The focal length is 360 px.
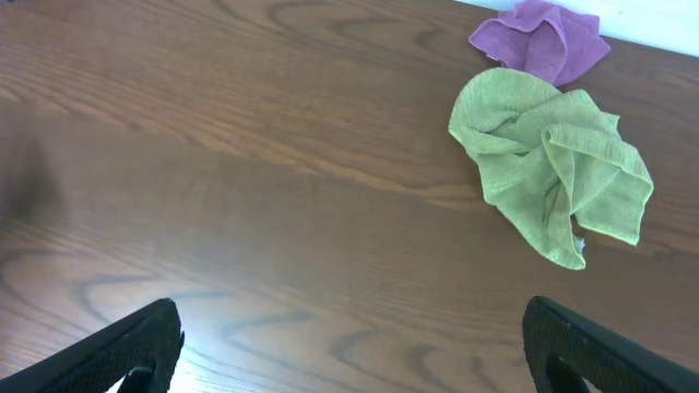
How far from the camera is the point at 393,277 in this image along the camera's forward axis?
0.461 meters

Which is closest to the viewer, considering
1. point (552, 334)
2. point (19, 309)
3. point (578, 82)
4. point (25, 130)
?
point (552, 334)

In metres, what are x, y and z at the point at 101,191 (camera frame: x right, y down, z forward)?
(-0.331, -0.004, 0.475)

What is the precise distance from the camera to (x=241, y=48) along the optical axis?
0.540 metres

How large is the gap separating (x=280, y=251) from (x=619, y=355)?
42.6 centimetres

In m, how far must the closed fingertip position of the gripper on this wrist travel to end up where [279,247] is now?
0.382

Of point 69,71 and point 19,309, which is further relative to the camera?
point 69,71

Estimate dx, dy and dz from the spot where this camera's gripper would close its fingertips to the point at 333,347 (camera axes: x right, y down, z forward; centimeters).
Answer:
(-1.5, 15.4, 34.2)

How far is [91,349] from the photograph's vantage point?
0.223 ft

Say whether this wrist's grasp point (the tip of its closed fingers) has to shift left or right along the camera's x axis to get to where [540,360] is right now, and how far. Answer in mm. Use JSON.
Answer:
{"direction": "right", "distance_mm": 47}

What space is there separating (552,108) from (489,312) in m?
0.296

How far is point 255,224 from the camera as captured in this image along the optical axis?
0.472 m

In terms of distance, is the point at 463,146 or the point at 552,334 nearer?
the point at 552,334

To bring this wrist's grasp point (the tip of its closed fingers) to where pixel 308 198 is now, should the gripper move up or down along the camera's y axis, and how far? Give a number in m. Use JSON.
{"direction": "up", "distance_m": 0.030}

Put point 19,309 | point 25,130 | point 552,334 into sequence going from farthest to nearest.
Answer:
1. point 25,130
2. point 19,309
3. point 552,334

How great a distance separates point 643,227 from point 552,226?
169mm

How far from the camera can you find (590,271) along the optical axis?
18.60 inches

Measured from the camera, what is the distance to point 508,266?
1.541ft

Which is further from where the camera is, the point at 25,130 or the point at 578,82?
the point at 578,82

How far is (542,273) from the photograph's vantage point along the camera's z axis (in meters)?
0.469

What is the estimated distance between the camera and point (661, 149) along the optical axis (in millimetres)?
524

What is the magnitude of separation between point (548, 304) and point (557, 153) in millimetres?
420

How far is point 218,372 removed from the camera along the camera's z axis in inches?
16.73

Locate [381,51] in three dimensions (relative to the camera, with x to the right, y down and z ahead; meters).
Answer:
(0.055, -0.222, 0.549)

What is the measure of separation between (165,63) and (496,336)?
60.2 cm

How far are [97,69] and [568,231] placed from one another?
0.684 m

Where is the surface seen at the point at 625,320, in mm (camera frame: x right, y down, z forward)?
(364, 164, 457)
